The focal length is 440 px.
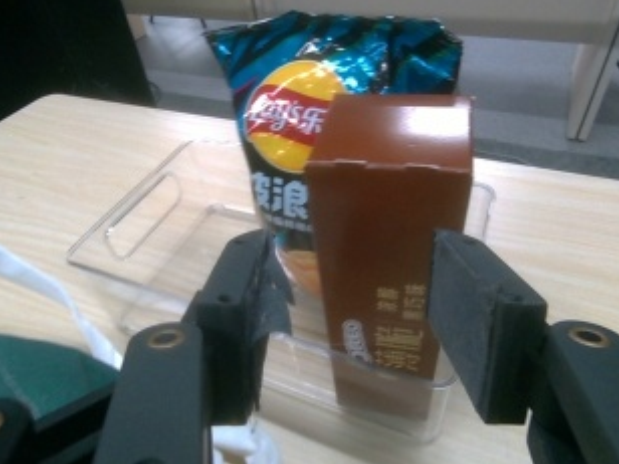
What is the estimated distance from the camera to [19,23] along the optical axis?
51.39 inches

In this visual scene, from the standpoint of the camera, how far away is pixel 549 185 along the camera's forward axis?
40.7 centimetres

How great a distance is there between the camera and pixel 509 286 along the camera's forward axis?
0.07 m

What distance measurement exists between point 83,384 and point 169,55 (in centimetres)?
251.7

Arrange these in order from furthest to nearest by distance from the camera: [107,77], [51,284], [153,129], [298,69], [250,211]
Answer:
1. [107,77]
2. [153,129]
3. [250,211]
4. [51,284]
5. [298,69]

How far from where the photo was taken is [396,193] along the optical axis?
0.14 meters

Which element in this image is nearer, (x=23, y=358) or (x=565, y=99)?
(x=23, y=358)

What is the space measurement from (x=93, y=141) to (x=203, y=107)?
1.44m

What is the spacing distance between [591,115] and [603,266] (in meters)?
1.36

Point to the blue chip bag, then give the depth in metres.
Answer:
[314,95], 0.220 metres

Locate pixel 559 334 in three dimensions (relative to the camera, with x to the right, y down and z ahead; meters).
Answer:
(0.039, 0.016, 0.067)

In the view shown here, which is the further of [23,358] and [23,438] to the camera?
[23,358]

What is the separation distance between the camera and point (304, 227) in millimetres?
249

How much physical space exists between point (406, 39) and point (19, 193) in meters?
0.47

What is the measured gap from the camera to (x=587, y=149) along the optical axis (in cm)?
146.2

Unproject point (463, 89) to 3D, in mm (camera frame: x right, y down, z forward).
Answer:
(640, -594, 1815)

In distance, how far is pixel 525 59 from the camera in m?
1.96

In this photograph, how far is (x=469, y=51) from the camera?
2058 millimetres

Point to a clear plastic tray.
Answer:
[157, 205]
